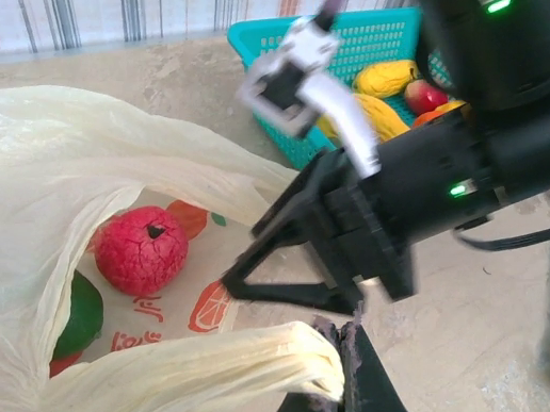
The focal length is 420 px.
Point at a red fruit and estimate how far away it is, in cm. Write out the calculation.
Location: (141, 250)
Edge pixels: (109, 281), (174, 216)
Apparent span = sqrt((174 - 109)^2 + (281 - 216)^2) = 92 px
True span ≈ 6.7 cm
Depth = focal length * true span / apparent span = 420 * 6.7 / 92 = 30.6 cm
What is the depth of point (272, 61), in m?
0.188
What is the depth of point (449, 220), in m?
0.204
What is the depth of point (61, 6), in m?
0.501
